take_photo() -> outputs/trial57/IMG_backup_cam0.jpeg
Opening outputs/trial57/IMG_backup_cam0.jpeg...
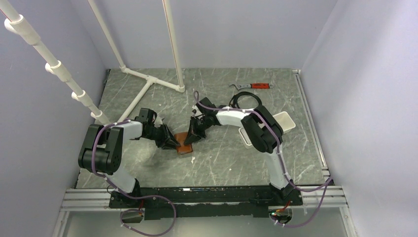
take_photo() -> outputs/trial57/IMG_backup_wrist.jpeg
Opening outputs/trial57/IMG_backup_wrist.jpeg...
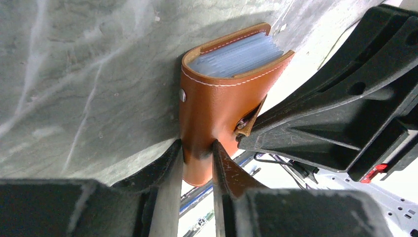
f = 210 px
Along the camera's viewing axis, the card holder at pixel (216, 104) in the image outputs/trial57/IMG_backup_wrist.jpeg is 10.8 centimetres out.
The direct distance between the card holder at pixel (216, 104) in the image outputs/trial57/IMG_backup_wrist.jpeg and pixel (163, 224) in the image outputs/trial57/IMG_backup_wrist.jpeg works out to 5.9 centimetres.
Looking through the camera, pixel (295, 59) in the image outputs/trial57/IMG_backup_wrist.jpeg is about 23.9 centimetres away.
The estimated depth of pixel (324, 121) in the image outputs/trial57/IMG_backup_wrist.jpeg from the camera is 14.1 centimetres.
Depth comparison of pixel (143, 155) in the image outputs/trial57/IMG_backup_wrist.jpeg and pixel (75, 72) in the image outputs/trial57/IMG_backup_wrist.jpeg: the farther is pixel (143, 155) in the image outputs/trial57/IMG_backup_wrist.jpeg.
